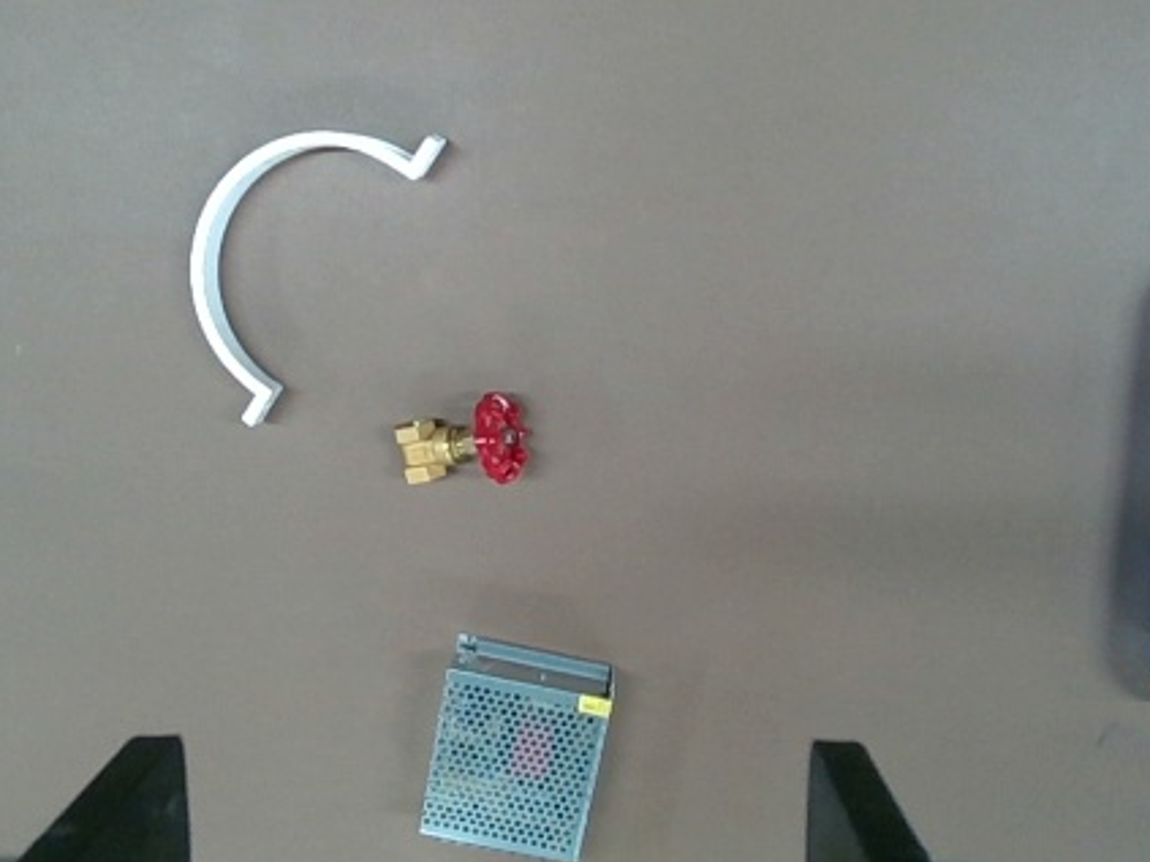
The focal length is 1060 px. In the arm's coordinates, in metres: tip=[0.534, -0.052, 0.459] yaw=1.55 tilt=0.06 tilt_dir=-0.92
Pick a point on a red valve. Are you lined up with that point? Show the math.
Red valve: pixel (504, 450)
Spot straight below the gripper: (583, 406)
Gap right in the image ≈ -0.043 m
Gap up in the image ≈ -0.018 m
Image right, in the arm's axes = (cos(yaw), sin(yaw)) = (cos(1.55), sin(1.55)) = (0.021, 1.000)
Image up, in the arm's axes = (-sin(yaw), cos(yaw)) = (-1.000, 0.021)
Move = gap right × image right + gap up × image up = -0.043 × (0.021, 1.000) + (-0.018) × (-1.000, 0.021) = (0.017, -0.043) m
Goal = tip + move = (0.534, -0.052) + (0.017, -0.043) = (0.551, -0.095) m
Distance to move = √(0.017² + (-0.043)²) = 0.046 m
Lined up (within 0.02 m)? 0.046 ≥ 0.02, so no
